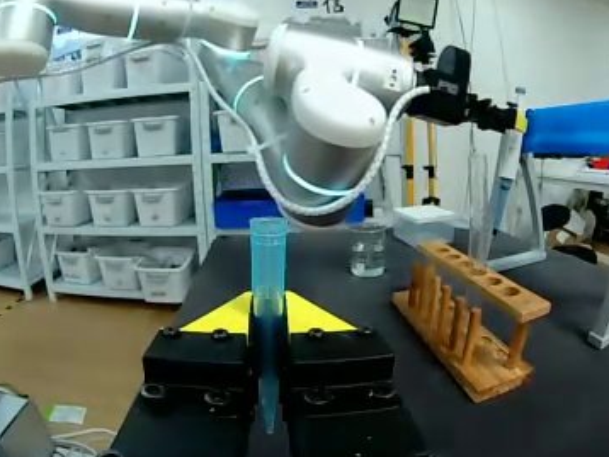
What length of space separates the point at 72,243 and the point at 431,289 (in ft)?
8.933

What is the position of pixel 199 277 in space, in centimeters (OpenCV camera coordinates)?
(-18.7, 9.3, 63.0)

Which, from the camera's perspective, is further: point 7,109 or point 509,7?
point 509,7

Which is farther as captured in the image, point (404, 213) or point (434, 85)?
point (404, 213)

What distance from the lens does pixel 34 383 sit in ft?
3.892

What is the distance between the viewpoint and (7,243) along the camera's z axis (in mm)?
2207

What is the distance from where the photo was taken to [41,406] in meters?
1.052

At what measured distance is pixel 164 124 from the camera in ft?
6.244

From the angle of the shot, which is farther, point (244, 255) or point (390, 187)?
point (390, 187)

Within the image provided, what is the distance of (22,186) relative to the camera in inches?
89.82

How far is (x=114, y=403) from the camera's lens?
1204 mm

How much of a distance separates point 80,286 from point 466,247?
7.545 ft

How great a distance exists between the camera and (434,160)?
2194mm

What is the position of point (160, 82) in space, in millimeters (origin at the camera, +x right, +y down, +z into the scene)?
(-838, -837, 1847)

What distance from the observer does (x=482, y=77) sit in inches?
99.52

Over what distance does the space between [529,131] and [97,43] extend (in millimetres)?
2295

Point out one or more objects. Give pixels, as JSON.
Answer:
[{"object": "beaker", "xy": [366, 250]}, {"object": "wooden rack", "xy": [468, 315]}, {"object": "blue test tube", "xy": [267, 253]}]

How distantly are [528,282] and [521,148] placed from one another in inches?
8.29
